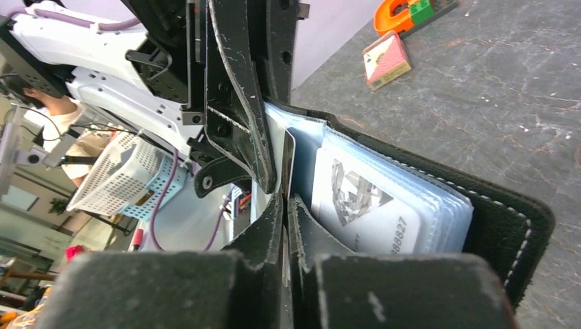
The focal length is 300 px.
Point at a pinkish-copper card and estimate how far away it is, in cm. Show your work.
Position in the image: (387, 61)
Opposite edges: (365, 70), (403, 48)
Apparent size = sqrt((403 - 365)^2 + (70 - 48)^2) = 44 px
True size: about 6.6 cm
Distance = focal length * true size / apparent size = 300 * 6.6 / 44 = 45.0 cm
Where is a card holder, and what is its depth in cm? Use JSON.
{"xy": [508, 219], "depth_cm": 6.8}
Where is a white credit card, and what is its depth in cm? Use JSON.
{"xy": [360, 201], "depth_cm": 9.6}
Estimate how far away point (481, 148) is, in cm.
29.7
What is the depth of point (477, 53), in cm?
37.1
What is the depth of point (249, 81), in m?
0.166
